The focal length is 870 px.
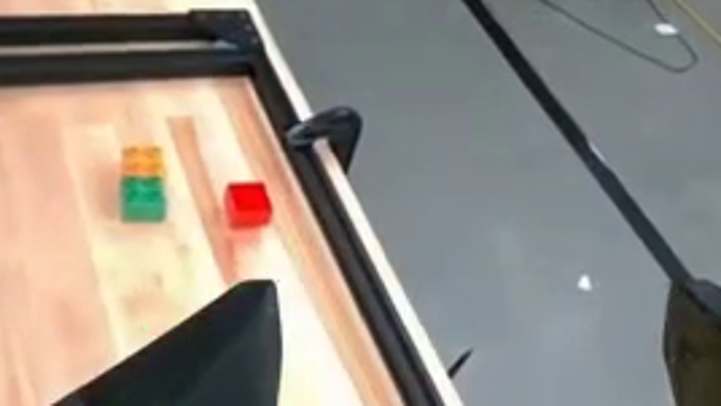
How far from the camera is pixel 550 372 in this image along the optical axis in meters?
1.814

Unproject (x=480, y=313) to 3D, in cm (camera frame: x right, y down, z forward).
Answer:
(25.9, 23.5, 188.0)

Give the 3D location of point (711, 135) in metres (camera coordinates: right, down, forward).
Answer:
(1.065, -0.204, 2.590)

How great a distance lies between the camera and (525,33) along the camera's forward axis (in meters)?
2.699

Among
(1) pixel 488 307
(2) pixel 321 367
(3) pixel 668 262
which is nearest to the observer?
(2) pixel 321 367

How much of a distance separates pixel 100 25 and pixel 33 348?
341mm

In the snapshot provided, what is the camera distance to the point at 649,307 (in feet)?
6.624

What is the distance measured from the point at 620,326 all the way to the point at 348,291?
4.616ft

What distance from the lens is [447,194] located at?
2110 millimetres

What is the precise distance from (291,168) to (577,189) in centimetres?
159.7

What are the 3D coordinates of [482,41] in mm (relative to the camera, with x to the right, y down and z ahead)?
(372, -489, 2610)

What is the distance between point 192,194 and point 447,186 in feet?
4.740

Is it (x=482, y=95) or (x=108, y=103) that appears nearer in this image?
(x=108, y=103)

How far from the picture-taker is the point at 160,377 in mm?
79

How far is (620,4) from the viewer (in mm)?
3001

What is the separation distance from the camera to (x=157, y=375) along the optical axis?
7.9 centimetres

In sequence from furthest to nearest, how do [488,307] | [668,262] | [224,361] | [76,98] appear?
1. [668,262]
2. [488,307]
3. [76,98]
4. [224,361]

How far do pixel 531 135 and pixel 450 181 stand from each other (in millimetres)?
346

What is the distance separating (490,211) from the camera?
210.5 cm

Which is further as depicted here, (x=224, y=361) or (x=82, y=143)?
(x=82, y=143)

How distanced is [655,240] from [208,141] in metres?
1.668

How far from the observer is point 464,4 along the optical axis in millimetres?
2730
